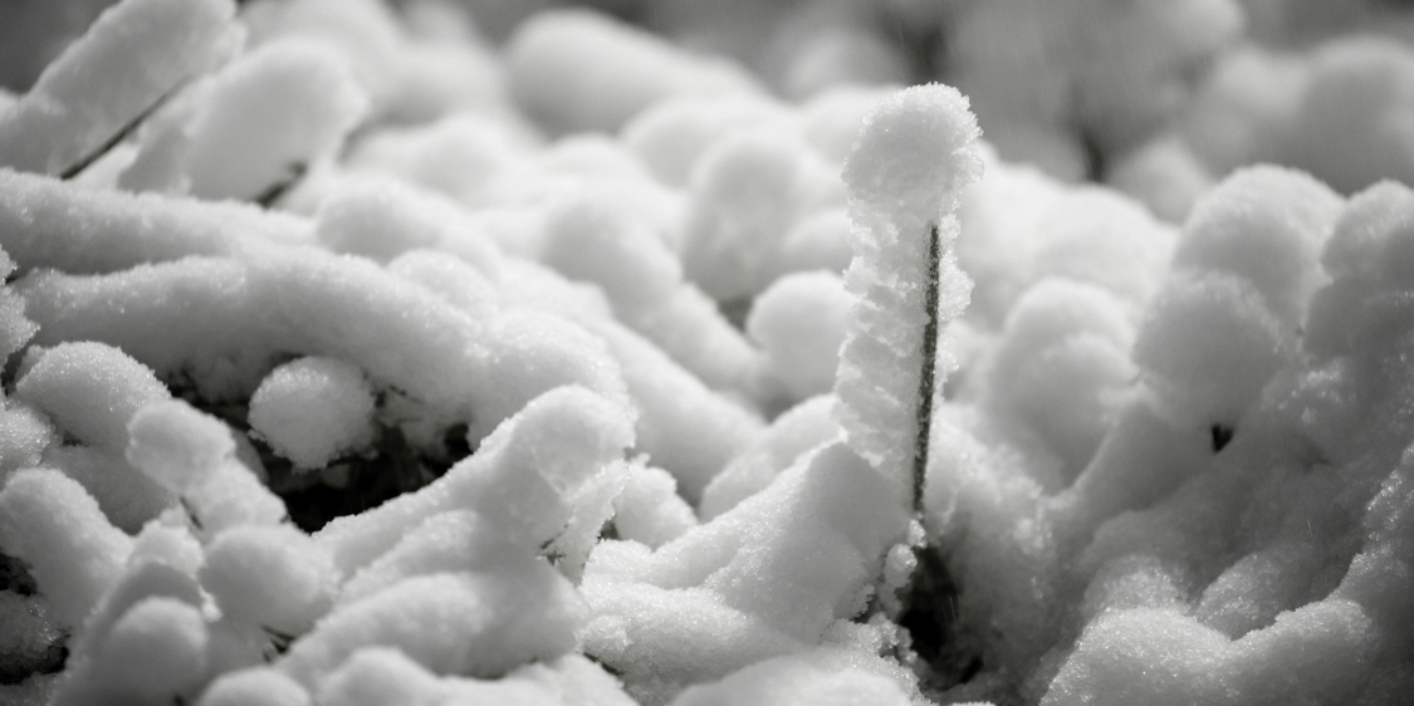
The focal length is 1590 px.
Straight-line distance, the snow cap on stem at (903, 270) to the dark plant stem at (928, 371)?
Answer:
~0.016 m
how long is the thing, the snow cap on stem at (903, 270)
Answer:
~0.056 m
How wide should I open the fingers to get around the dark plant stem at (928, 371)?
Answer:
~0.002 m
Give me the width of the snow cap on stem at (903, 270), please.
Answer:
~0.017 m
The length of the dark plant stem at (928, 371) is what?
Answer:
~0.042 m
